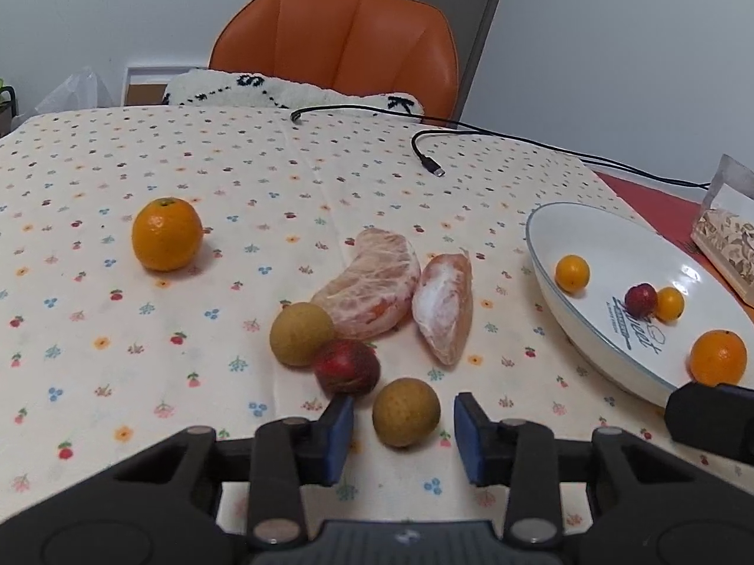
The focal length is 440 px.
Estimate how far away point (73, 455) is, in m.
0.12
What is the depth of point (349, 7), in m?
0.73
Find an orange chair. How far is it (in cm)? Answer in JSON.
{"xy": [341, 47], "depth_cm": 76.4}
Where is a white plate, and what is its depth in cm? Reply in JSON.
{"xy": [594, 342], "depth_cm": 19.9}
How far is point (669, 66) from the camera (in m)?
0.85
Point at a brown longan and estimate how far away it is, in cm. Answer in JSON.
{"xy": [407, 412], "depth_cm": 15.6}
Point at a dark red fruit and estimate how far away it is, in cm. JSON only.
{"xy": [348, 366], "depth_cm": 16.5}
